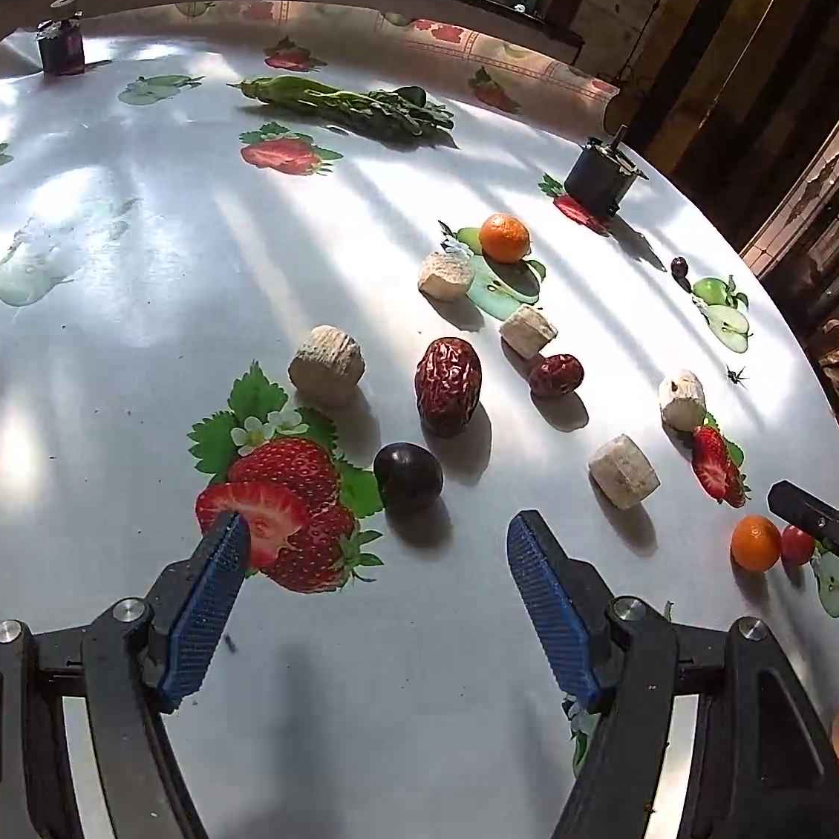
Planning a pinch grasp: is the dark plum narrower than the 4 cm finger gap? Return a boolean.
true
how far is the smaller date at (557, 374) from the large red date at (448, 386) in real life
Going straight from the large red date at (448, 386) to the smaller date at (557, 374) covers 6.6 cm.
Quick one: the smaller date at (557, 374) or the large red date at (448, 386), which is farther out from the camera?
Of the two, the large red date at (448, 386) and the smaller date at (557, 374), the farther is the smaller date.
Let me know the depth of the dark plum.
The distance between the lens and the dark plum is 16.1 cm.
